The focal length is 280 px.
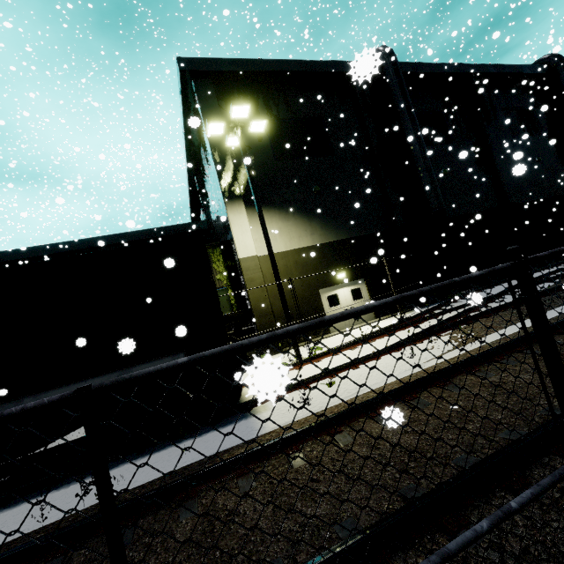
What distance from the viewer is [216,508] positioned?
330 centimetres

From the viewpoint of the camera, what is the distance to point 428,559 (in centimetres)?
112

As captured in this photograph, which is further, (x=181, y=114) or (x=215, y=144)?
(x=181, y=114)

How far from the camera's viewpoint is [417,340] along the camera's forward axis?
26.7ft

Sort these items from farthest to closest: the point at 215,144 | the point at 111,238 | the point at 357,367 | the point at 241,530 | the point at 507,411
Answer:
1. the point at 111,238
2. the point at 215,144
3. the point at 357,367
4. the point at 507,411
5. the point at 241,530

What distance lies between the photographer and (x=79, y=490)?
4.64m

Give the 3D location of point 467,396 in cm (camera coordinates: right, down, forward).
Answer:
(287, 177, 436)

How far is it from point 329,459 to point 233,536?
1414 millimetres

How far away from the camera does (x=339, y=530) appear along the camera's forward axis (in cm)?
252

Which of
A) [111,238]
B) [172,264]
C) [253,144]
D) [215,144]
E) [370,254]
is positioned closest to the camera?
[172,264]

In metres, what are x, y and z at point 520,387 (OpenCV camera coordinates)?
(3.55, 1.57, 4.20)

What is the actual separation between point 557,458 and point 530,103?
3236 centimetres

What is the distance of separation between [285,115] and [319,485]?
18226mm

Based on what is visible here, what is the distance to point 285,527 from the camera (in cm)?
275

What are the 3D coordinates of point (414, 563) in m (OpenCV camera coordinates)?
(0.97, 2.06, 2.06)

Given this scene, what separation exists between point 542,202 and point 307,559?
2947 centimetres

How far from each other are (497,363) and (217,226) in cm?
2021

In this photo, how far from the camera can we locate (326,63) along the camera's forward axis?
55.6 ft

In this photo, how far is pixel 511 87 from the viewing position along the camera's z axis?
2322 centimetres

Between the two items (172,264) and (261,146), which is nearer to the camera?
(172,264)

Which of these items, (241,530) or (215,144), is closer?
(241,530)

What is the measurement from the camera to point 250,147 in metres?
15.7

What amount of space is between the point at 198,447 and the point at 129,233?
812 inches
